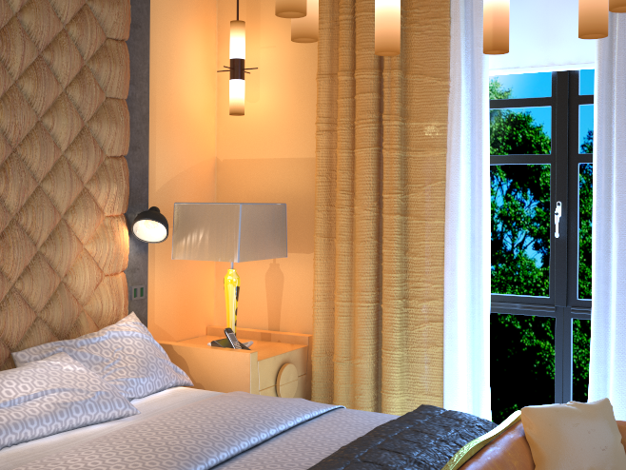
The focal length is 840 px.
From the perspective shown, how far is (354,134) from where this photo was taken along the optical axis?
447 cm

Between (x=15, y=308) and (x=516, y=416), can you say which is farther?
(x=15, y=308)

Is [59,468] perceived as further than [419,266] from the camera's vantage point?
No

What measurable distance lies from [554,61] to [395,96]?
85cm

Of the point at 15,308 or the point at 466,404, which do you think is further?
the point at 466,404

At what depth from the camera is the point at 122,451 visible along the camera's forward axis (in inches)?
112

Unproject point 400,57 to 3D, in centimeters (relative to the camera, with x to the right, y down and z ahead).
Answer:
(45, -91, 431)

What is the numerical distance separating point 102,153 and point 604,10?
8.11ft

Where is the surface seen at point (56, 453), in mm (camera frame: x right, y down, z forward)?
(-880, 748, 2906)

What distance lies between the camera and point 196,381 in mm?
4348

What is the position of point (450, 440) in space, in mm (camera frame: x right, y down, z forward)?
(488, 731, 3041)

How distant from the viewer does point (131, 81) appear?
4306 mm

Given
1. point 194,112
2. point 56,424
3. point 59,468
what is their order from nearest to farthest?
point 59,468 → point 56,424 → point 194,112

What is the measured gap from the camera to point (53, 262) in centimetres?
384

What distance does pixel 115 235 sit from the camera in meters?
4.16

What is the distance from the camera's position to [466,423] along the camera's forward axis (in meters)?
3.28

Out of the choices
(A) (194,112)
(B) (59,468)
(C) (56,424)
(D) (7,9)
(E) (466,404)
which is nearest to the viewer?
(B) (59,468)

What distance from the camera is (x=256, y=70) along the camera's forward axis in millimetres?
4942

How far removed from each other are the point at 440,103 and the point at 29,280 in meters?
2.16

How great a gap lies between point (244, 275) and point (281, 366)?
0.75m

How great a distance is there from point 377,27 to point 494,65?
5.97ft

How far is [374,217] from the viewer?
4405 millimetres

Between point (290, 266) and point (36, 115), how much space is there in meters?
1.75
